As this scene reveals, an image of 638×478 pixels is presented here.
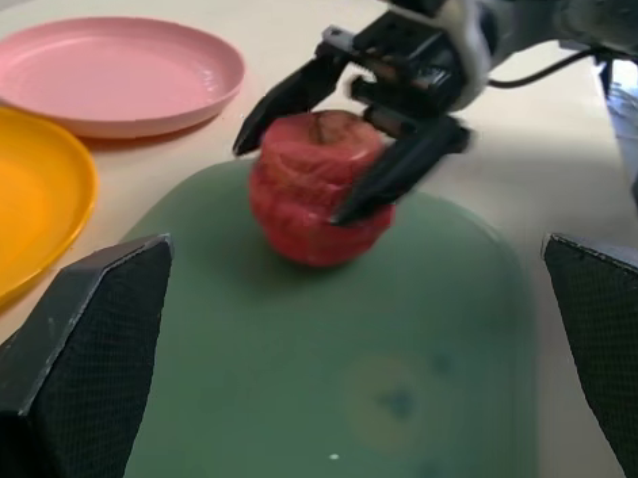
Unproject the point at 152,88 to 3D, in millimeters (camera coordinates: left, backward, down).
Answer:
(133, -417, -120)

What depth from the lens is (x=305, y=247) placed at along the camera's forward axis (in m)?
0.25

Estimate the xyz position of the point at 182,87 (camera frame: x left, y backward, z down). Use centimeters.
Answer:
(11.1, -42.7, -12.4)

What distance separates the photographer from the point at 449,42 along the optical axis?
0.805 ft

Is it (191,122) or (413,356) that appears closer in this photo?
(413,356)

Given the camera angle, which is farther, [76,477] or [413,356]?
[413,356]

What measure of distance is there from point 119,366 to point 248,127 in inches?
8.80

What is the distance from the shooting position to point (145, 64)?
44.9cm

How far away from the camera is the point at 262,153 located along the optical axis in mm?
248

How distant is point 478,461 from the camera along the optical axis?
20.9cm

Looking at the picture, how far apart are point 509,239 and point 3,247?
277 mm

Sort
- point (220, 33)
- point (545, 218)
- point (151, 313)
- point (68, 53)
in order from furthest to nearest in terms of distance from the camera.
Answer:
point (220, 33)
point (68, 53)
point (545, 218)
point (151, 313)

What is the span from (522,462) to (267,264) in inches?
5.63

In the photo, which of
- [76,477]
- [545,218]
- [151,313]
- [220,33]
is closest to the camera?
[76,477]

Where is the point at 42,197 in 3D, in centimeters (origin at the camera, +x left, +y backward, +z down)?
(15.6, -29.6, -2.4)

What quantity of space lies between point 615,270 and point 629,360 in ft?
0.04

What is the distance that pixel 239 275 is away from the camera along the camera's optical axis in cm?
26.8

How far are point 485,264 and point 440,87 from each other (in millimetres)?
104

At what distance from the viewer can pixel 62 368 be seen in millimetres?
62

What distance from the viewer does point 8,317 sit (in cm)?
23.5

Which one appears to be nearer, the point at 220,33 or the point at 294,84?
the point at 294,84

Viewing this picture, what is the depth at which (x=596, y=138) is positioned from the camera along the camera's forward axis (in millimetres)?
447

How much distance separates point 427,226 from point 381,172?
93mm
